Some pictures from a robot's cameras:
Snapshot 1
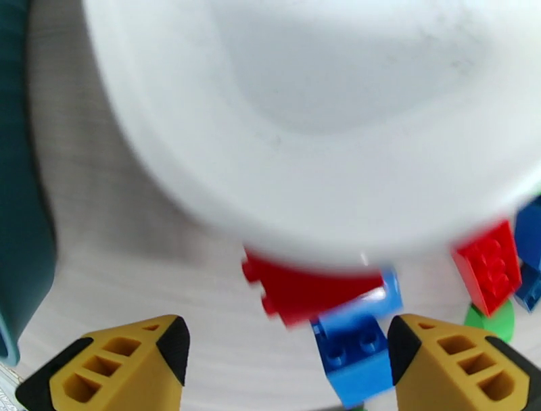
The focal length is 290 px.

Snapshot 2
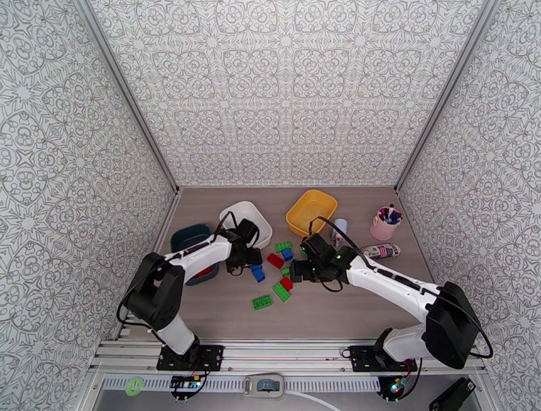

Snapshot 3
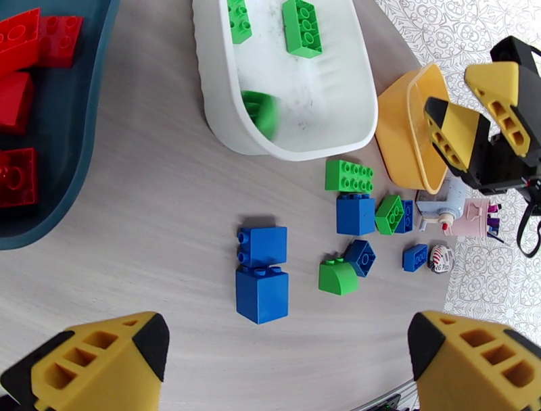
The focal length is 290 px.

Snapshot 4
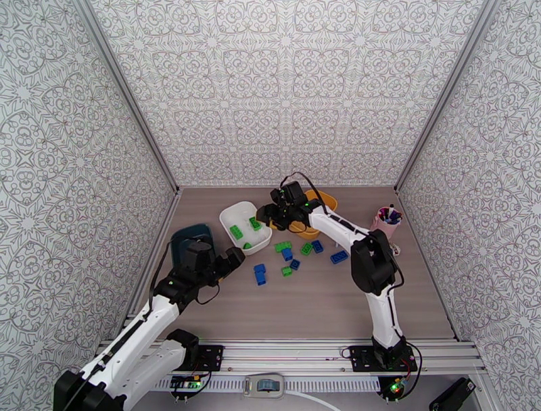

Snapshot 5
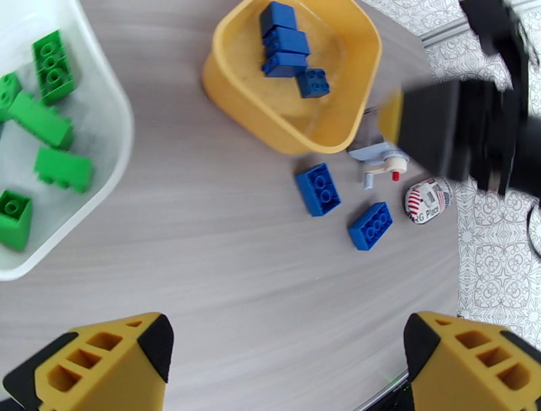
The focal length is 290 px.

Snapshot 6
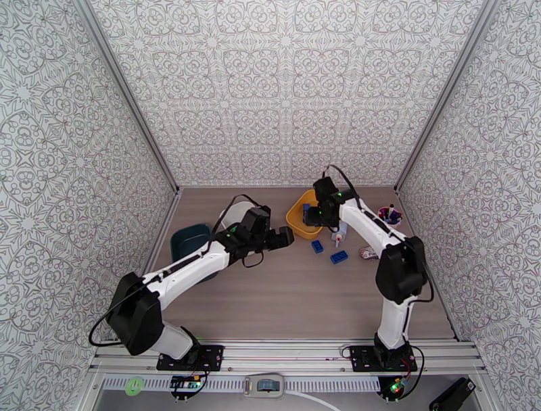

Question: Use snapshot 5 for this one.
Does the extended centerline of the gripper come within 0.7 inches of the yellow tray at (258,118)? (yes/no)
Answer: No.

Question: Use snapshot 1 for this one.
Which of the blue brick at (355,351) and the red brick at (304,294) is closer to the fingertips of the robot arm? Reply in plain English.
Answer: My pick is the red brick.

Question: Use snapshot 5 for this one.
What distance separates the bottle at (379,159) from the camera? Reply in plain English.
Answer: 12.8 inches or so.

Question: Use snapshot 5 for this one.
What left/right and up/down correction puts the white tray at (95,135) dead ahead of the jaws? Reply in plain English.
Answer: Correction is 6.0 inches left and 1.7 inches up.

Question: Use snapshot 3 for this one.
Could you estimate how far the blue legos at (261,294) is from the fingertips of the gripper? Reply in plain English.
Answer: Something like 4.9 inches.

